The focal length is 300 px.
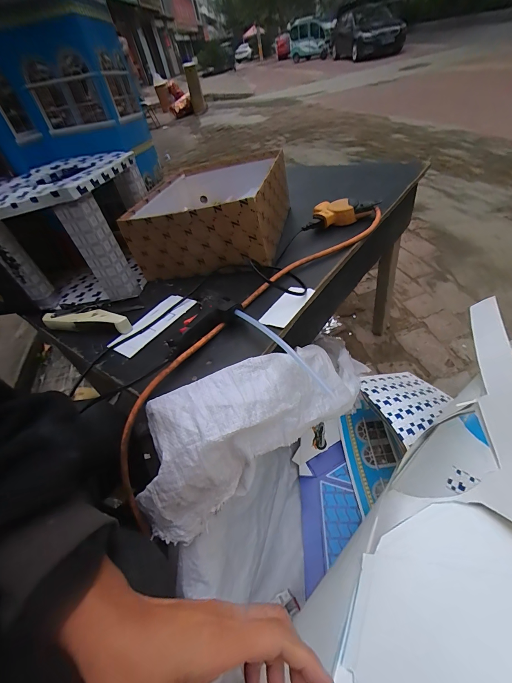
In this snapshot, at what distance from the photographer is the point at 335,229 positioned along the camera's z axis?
558 millimetres

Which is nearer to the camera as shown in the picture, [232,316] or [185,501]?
[185,501]

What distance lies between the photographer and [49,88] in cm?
51.3

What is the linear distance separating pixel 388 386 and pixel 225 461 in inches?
18.74

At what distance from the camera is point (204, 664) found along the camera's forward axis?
17.8cm

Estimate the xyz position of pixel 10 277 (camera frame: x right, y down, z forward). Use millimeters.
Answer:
(-407, -106, 496)

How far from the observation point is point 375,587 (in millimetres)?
358

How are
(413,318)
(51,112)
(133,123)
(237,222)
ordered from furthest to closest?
(413,318)
(133,123)
(51,112)
(237,222)

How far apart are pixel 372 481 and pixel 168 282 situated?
0.612m

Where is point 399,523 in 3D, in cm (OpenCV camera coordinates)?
(19.3, 24.4, 40.3)

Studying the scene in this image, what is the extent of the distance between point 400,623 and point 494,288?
107.2 centimetres

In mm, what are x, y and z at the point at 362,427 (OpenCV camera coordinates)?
(258, 210, 728)

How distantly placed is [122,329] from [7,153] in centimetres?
38.4

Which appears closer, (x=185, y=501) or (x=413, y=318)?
(x=185, y=501)

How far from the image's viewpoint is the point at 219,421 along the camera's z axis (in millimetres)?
310

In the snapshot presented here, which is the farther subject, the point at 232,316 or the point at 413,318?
the point at 413,318

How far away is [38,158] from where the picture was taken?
0.519m

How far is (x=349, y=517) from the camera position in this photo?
0.640m

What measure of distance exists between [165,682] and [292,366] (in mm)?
265

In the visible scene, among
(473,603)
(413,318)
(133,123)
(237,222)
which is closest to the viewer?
(473,603)

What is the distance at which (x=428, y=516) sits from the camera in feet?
1.274

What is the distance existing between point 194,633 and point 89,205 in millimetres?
488

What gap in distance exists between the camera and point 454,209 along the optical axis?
1.431m
